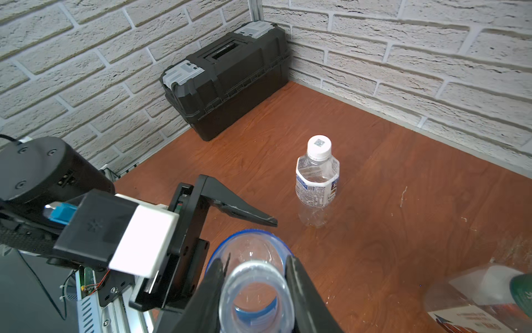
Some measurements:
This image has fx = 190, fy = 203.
The true width of the white cap at column 318, row 146 is 3.0 centimetres.
The 3D distance between the white cap at column 318, row 146 and the squarish bottle at column 318, row 167 comes to 3.1 centimetres.
